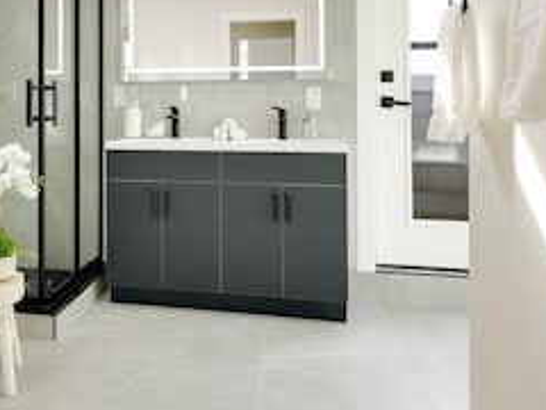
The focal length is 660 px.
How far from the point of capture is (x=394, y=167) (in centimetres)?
410

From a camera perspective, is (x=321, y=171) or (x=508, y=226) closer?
(x=508, y=226)

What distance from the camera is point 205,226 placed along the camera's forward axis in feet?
12.1

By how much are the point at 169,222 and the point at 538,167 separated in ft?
7.63

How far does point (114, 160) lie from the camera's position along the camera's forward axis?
3628mm

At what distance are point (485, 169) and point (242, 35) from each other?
224 centimetres

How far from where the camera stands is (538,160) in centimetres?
166

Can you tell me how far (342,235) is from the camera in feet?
11.9

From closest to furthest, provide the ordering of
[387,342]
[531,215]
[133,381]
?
[531,215]
[133,381]
[387,342]

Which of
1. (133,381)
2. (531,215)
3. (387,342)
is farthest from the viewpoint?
(387,342)

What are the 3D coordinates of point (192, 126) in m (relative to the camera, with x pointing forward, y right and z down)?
(4.04, -0.50, -0.48)

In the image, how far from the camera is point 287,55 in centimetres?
397

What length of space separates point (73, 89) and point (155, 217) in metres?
0.94

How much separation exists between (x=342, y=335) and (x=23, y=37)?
2.24 m

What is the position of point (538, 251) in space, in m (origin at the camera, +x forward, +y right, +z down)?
(1.69, 0.56, 0.08)

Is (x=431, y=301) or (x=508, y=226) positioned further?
(x=431, y=301)

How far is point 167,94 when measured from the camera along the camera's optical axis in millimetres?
4007

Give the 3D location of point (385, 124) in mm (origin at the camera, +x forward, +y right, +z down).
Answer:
(4050, 610, -489)

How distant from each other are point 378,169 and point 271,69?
33.0 inches

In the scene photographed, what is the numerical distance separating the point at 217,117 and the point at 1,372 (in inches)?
77.6

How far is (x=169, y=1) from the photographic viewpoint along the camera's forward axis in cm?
393

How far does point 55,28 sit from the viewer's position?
3.46 metres
